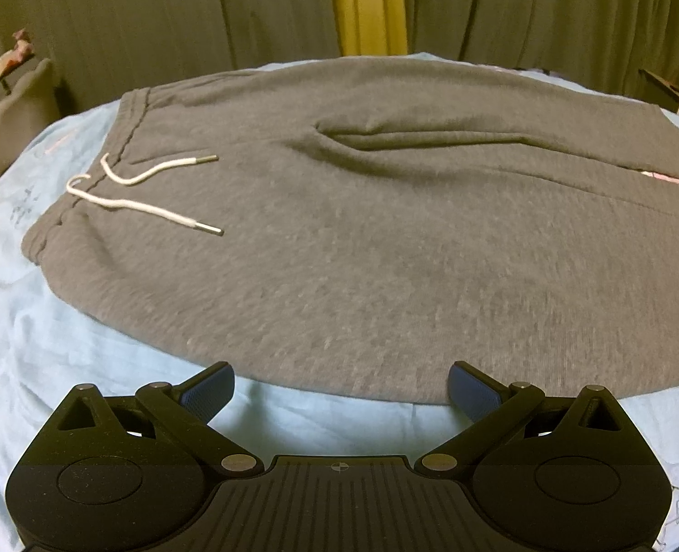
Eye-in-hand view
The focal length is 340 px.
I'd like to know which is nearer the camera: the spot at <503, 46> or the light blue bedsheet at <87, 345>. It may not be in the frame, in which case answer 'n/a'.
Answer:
Looks like the light blue bedsheet at <87, 345>.
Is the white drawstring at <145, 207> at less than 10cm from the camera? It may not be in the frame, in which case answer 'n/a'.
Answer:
No.
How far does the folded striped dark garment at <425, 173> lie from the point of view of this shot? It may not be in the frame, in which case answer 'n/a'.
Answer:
n/a
